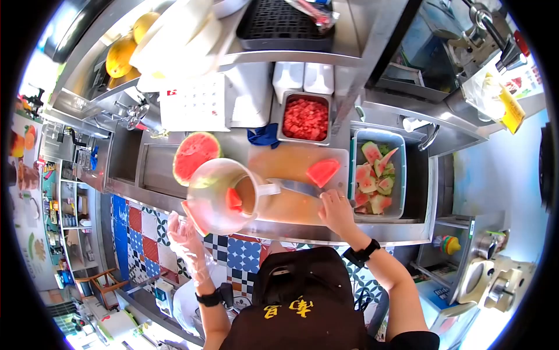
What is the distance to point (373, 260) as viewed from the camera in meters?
0.354

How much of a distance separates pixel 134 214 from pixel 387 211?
268.7 centimetres

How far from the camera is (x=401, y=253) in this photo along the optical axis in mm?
1260

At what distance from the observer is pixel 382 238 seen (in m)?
2.204

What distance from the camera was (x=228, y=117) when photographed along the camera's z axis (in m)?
0.385

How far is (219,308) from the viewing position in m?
0.324

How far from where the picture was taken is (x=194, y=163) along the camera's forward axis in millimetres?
570

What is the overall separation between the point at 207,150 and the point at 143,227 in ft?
6.625

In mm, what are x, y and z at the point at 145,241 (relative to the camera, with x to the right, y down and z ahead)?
(-1808, 974, 1709)

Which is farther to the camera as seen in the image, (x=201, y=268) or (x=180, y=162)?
(x=180, y=162)

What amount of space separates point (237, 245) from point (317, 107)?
1.394 metres

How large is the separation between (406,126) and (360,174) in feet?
0.999

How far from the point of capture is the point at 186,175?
56.6 centimetres

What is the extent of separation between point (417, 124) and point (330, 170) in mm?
414

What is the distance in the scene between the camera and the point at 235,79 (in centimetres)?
37.3

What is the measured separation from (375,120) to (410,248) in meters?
1.321

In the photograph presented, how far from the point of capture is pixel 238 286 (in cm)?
143.4

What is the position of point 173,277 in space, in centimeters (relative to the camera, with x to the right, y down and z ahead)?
(-135.5, 136.3, 161.1)

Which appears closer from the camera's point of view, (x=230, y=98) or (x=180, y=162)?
(x=230, y=98)

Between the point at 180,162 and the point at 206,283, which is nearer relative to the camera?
the point at 206,283

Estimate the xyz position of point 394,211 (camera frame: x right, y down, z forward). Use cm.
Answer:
(50.4, 19.1, 67.1)
